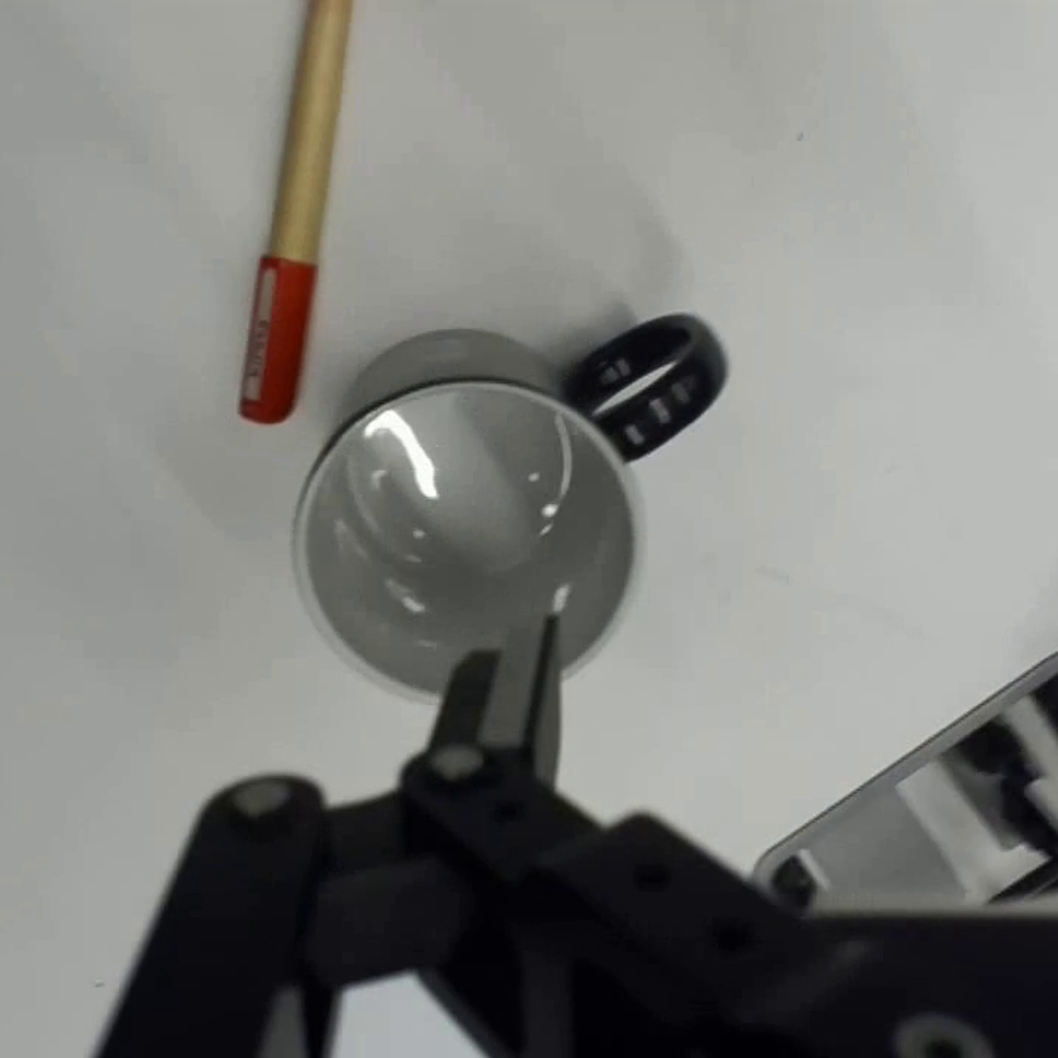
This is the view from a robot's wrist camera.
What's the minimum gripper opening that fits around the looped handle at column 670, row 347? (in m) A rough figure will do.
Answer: Something like 0.04 m.
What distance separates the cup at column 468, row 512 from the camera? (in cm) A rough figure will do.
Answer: The camera is 34 cm from the cup at column 468, row 512.
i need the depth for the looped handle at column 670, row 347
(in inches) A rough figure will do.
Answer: About 12 in.
